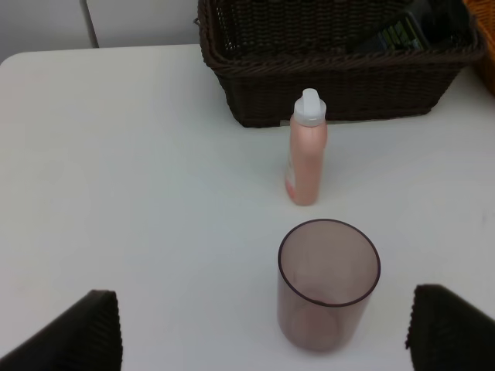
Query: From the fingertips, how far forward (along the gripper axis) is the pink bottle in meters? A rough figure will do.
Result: 0.29 m.
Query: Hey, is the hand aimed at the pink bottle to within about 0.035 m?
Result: no
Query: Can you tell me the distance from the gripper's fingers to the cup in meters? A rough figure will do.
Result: The gap is 0.25 m.
